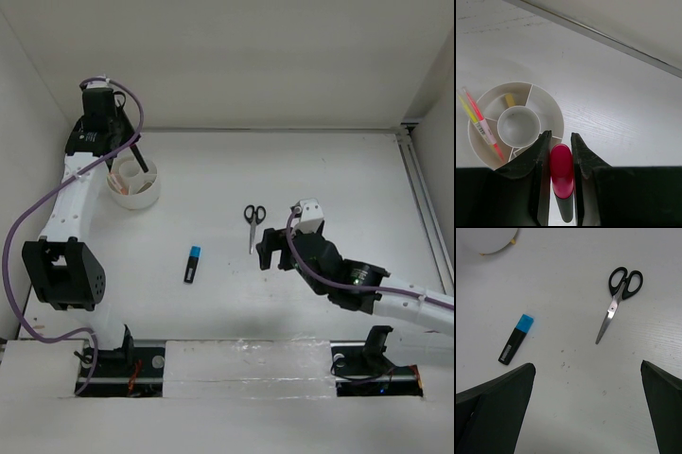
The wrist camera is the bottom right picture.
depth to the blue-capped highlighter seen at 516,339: 14.1 inches
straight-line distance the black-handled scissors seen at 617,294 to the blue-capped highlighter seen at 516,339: 8.4 inches
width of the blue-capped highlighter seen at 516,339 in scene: 1.0 inches
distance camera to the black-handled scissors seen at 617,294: 13.8 inches
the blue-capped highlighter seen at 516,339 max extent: 4.1 inches
